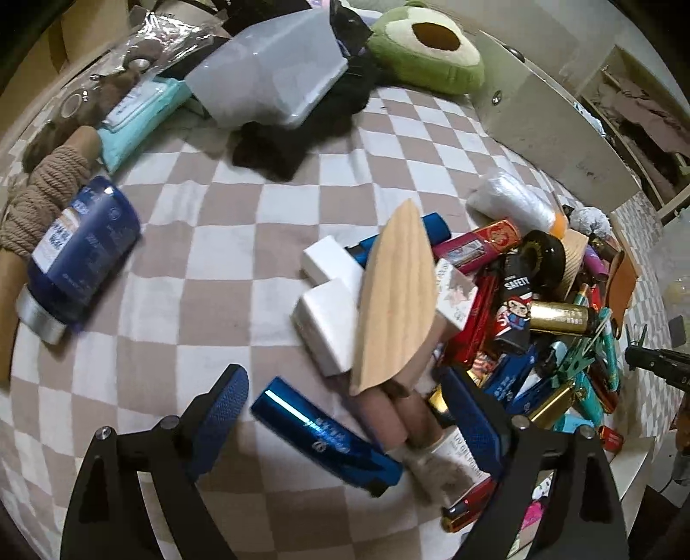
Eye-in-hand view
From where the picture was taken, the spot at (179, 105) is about 15.2 cm away.
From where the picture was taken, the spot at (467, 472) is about 10.4 cm away.
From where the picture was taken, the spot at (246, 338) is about 12.5 cm away.
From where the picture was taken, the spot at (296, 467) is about 10.6 cm away.
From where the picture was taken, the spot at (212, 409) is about 7.6 cm away.
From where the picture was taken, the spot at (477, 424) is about 7.3 cm away.
